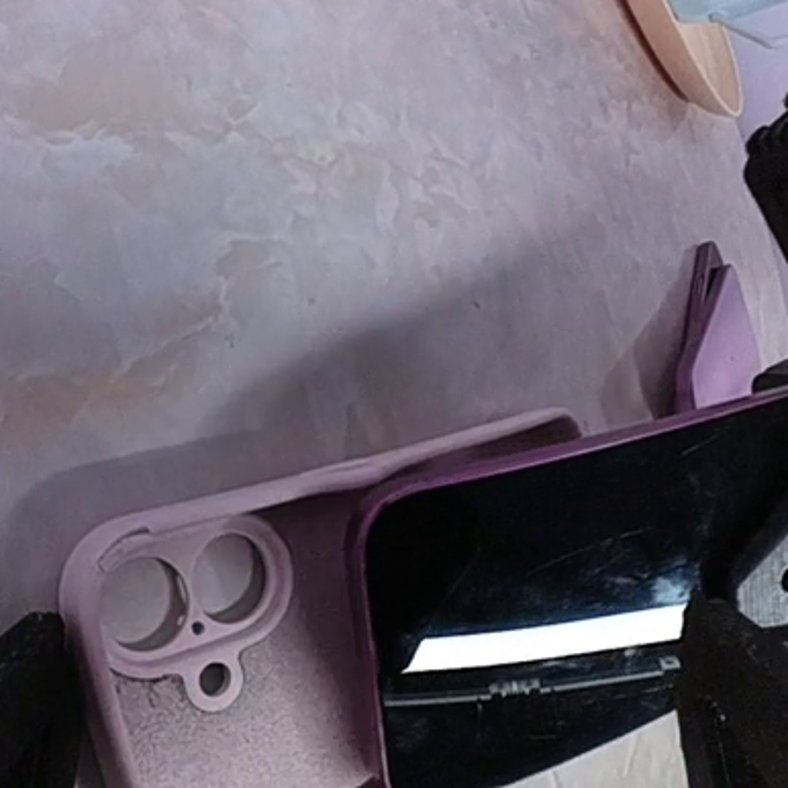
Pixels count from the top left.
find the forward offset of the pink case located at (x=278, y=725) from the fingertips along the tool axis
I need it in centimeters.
0.8 cm.
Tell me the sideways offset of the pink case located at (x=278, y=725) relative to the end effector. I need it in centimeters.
1.7 cm left.
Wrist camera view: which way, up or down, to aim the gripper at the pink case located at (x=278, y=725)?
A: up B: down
B
